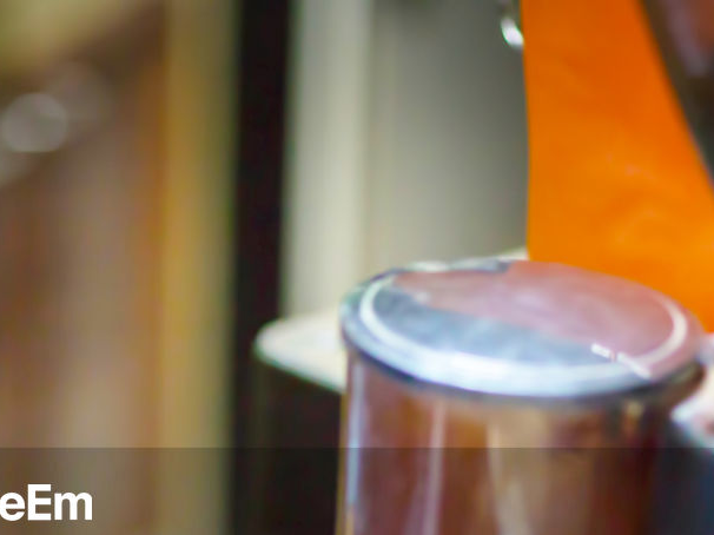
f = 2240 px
> What's the overall length of the metal hopper lid? (Unit: mm) Just the number.
126
> What's the distance from my viewpoint to the metal hopper lid? (Unit: mm) Just the number.
779
